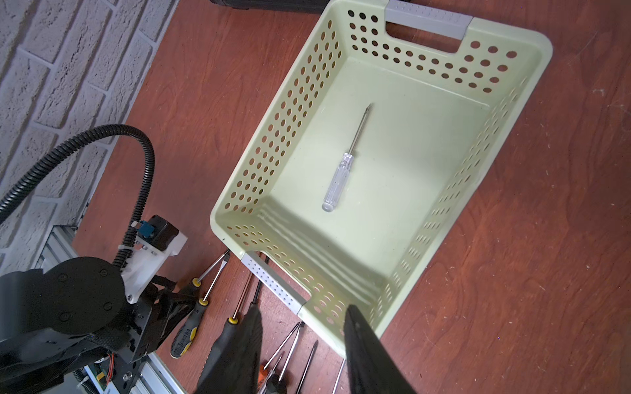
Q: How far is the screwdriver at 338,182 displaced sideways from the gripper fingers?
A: 3.9 centimetres right.
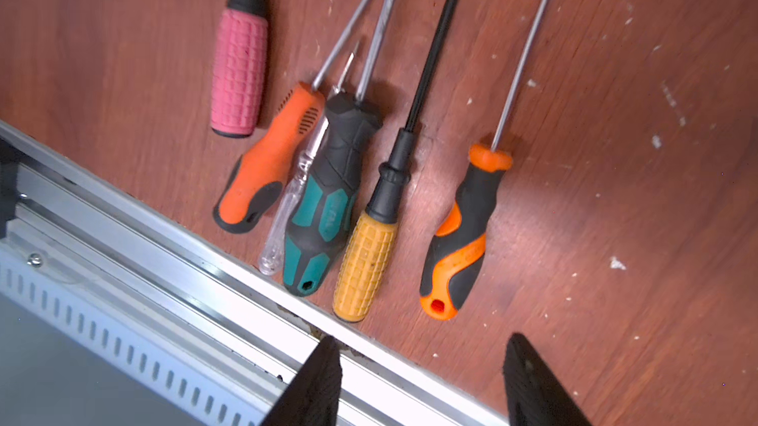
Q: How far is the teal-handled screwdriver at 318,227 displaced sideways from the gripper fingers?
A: 5.3 centimetres left.
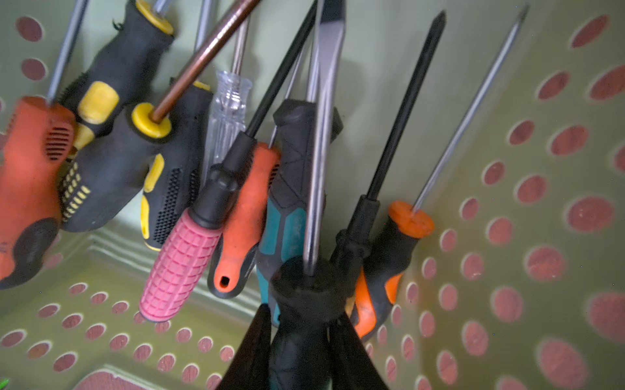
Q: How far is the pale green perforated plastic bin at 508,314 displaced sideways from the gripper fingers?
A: 5.5 centimetres right.
